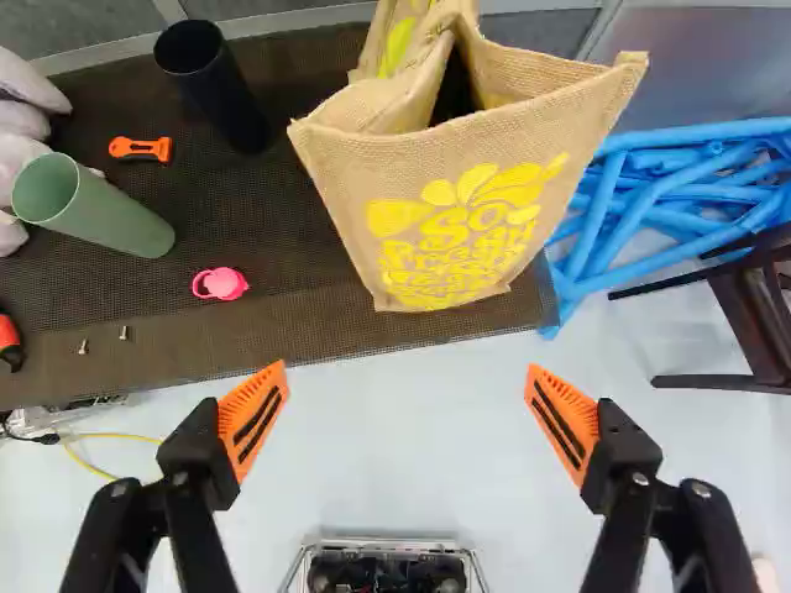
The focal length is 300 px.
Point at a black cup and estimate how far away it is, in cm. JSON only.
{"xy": [210, 83], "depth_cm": 36.2}
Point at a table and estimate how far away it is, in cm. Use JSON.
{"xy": [161, 332], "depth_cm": 46.0}
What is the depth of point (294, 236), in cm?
48.8
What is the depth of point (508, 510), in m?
1.022
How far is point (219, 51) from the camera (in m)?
0.383
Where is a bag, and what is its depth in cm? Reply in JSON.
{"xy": [452, 218], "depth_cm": 23.3}
